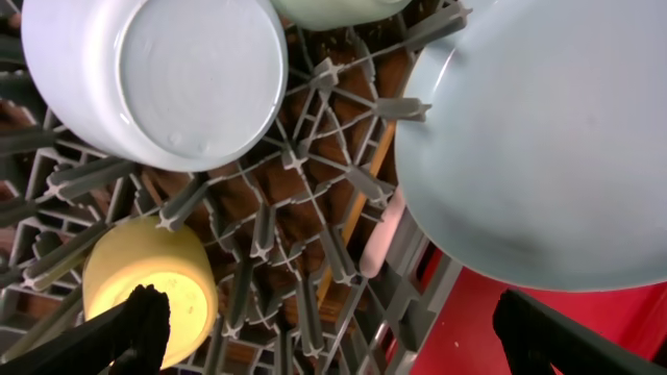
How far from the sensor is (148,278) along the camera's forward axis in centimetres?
15.8

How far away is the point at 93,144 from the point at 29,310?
0.666ft

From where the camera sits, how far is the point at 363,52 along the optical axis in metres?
0.231

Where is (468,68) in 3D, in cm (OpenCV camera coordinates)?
(8.9, -8.0, 22.2)

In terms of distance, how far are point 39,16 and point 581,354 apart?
201mm

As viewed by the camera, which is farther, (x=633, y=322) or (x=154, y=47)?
(x=633, y=322)

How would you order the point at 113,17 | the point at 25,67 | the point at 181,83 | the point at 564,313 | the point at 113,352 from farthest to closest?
1. the point at 564,313
2. the point at 25,67
3. the point at 181,83
4. the point at 113,17
5. the point at 113,352

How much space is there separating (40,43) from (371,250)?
22.4cm

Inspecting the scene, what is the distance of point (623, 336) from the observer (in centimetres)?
37.2

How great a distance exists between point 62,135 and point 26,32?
115 mm

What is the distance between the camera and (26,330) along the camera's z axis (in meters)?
0.256

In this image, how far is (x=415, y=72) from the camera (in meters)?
0.237

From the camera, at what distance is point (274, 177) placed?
268 millimetres

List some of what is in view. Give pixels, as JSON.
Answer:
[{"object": "plate", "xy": [543, 135]}]

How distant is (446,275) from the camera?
0.656 ft

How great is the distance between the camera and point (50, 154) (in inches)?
8.93

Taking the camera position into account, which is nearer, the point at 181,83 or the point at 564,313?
the point at 181,83

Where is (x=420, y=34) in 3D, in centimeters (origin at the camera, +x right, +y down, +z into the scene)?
(5.6, -9.9, 21.7)
